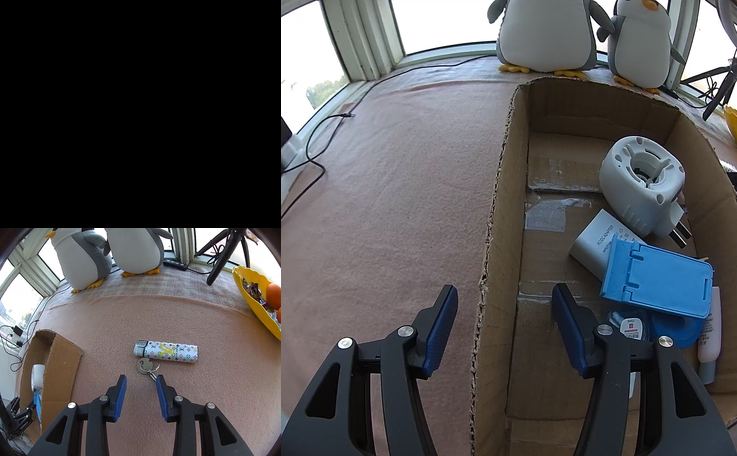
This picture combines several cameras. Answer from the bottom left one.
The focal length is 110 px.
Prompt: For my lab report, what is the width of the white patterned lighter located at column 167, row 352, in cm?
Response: 2 centimetres

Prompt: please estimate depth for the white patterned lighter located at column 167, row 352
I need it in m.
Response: 0.13 metres

